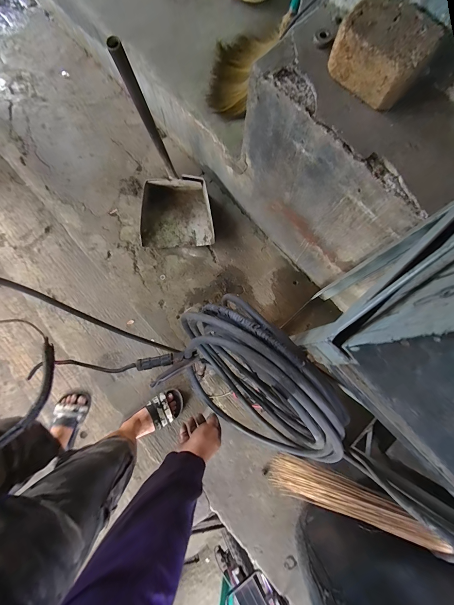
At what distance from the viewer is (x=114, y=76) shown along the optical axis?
1.12 m

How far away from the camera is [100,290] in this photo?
3.821ft

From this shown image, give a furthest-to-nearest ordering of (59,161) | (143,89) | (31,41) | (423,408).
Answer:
(31,41) > (59,161) > (143,89) > (423,408)

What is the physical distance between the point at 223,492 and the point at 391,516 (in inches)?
18.24

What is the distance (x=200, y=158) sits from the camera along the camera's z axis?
39.23 inches

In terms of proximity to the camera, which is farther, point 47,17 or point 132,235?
point 47,17

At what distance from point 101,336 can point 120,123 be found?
0.86m

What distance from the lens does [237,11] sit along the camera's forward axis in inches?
35.18

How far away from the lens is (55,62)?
1.14 metres

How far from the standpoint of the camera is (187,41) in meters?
0.87

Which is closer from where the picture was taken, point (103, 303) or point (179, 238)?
point (179, 238)

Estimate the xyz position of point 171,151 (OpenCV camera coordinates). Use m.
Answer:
(-0.224, -0.603, 1.114)

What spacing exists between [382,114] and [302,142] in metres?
0.15

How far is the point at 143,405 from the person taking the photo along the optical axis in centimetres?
108.7

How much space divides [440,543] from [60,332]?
1.31m

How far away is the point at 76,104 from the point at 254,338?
1.27 metres

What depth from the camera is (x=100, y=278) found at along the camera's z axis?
45.65 inches

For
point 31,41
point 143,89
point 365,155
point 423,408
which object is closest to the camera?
point 423,408

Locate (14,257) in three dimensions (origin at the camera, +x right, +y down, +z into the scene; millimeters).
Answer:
(-929, -197, 1202)

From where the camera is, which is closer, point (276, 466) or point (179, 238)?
point (276, 466)

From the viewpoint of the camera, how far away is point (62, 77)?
1.13 meters

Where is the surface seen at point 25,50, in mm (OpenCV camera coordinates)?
(-840, -1044, 1160)

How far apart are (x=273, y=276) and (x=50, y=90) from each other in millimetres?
1168
